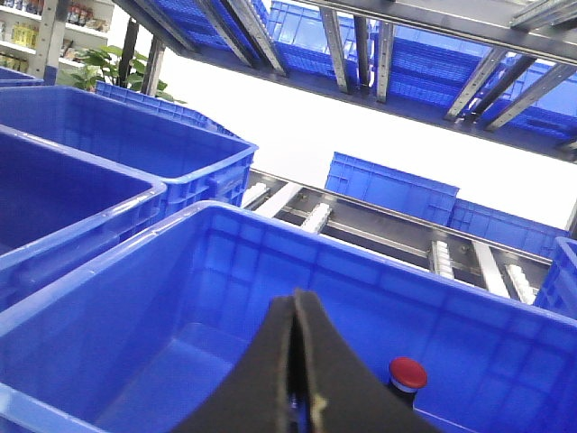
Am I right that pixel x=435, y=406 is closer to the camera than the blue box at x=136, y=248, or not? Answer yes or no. no
